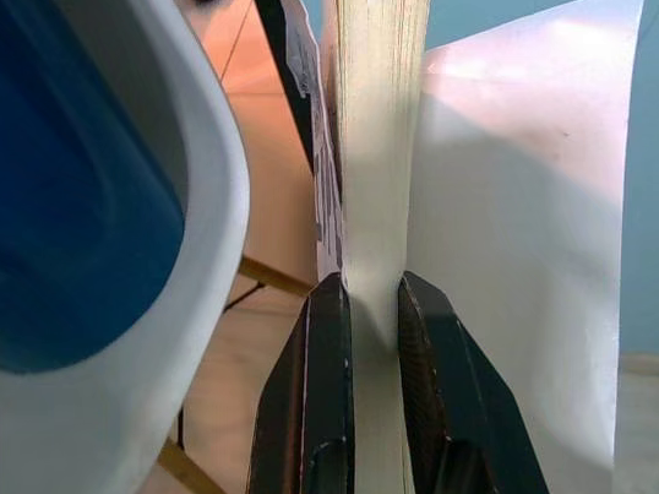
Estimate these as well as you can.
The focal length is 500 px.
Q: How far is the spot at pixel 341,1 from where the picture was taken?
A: 9.1 cm
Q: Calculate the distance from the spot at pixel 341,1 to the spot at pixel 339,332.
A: 6.1 cm
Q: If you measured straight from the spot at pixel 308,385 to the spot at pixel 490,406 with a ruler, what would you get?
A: 2.7 cm
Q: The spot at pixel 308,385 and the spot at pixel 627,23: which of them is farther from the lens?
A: the spot at pixel 627,23
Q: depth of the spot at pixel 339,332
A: 8.3 cm
